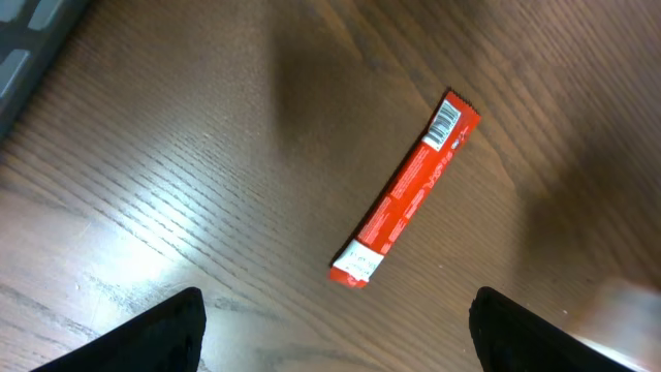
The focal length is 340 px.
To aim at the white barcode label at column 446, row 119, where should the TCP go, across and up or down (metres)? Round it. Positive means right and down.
(+0.08, -0.01)
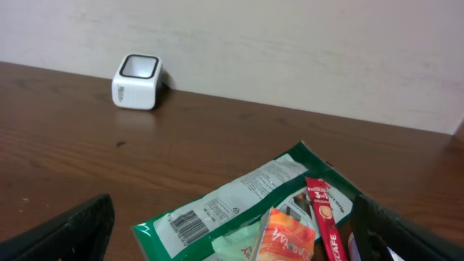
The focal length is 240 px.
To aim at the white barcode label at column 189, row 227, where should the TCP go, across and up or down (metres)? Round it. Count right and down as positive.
(-0.05, +0.13)
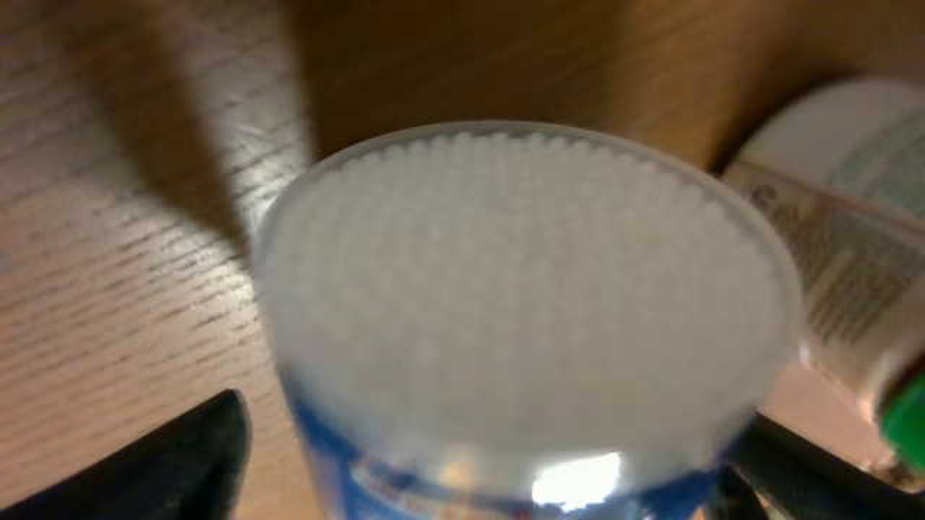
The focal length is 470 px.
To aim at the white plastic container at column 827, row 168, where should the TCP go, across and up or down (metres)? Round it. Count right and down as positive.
(+0.08, -0.05)
